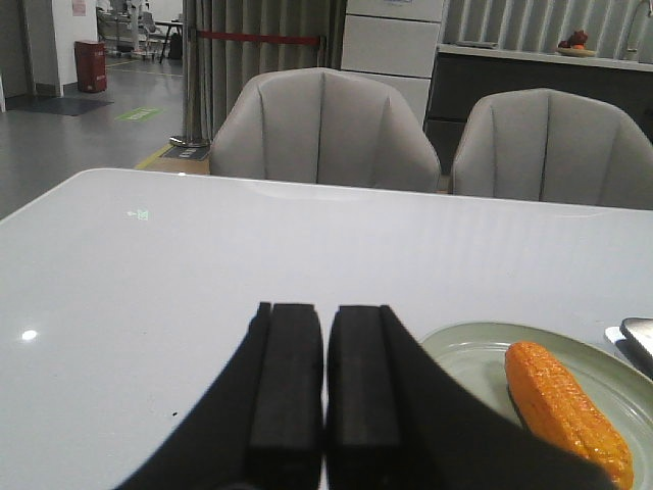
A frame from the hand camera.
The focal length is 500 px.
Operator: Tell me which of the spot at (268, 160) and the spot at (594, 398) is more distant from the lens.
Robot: The spot at (268, 160)
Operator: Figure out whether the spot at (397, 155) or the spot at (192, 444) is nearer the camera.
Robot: The spot at (192, 444)
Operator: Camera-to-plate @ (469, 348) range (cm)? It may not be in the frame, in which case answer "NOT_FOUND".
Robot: ~42.5cm
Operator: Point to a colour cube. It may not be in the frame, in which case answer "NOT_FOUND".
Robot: NOT_FOUND
